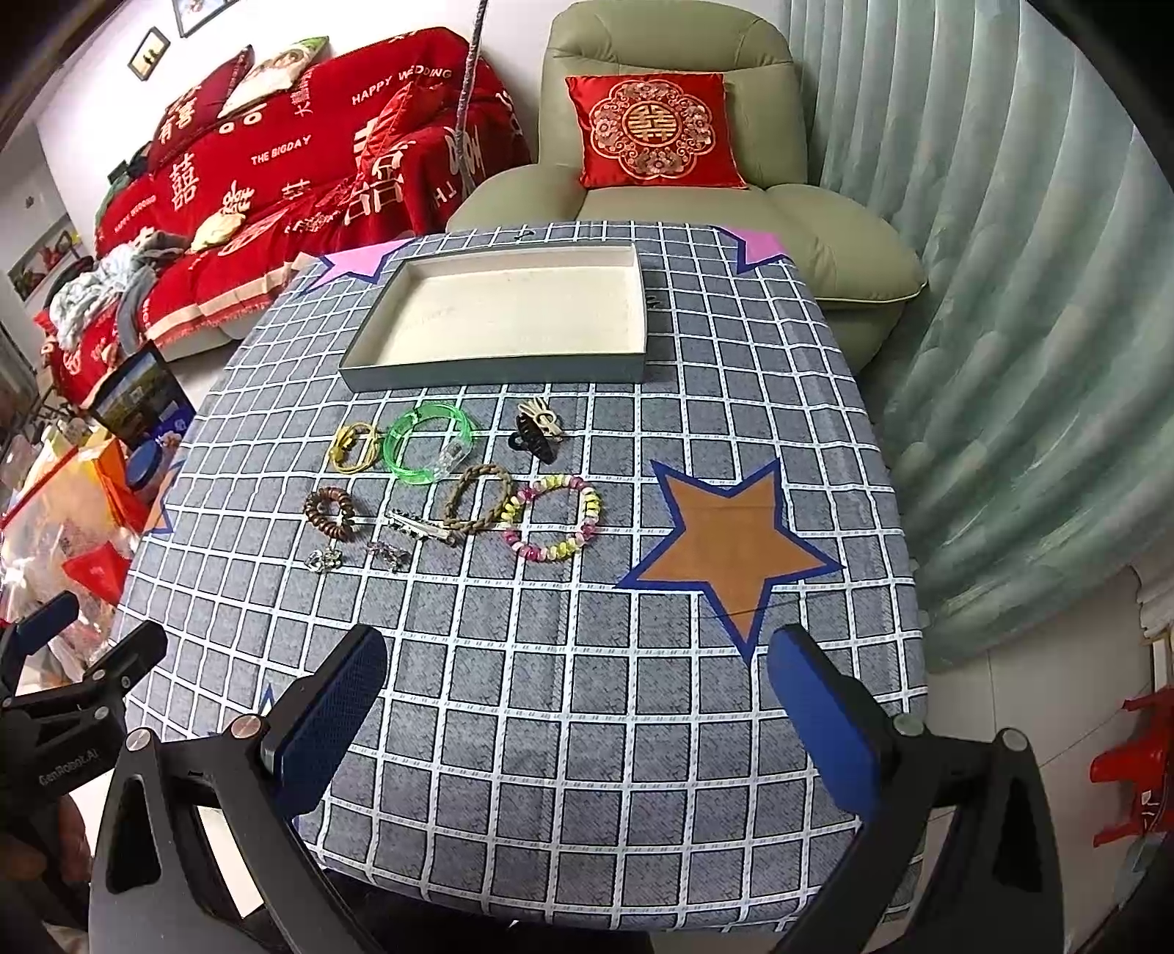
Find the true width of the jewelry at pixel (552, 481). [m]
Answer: About 0.068 m across.
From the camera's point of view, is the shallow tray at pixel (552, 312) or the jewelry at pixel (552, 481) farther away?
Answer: The shallow tray is farther.
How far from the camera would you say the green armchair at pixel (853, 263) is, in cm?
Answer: Looks like 64.9 cm.
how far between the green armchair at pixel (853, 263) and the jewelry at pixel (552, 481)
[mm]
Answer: 765 mm
